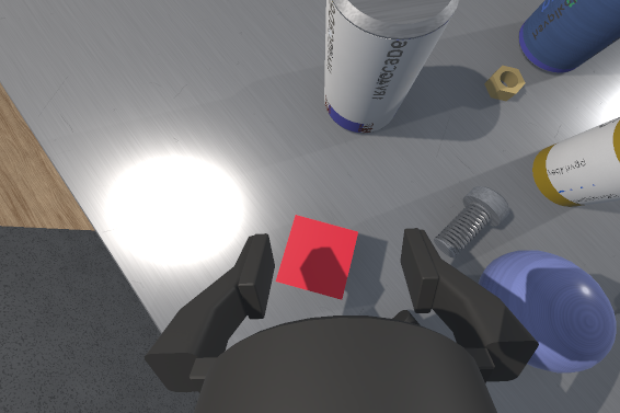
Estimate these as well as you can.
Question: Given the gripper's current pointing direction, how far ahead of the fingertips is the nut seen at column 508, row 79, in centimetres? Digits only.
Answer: 16.3

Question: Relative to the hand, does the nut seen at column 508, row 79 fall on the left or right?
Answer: right

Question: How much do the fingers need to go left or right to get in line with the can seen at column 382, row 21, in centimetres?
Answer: right: 2.1

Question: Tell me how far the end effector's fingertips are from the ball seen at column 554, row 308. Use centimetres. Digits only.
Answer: 12.5

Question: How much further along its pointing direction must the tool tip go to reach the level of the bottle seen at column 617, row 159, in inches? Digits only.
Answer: 2.0

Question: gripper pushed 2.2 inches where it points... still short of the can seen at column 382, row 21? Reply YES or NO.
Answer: NO

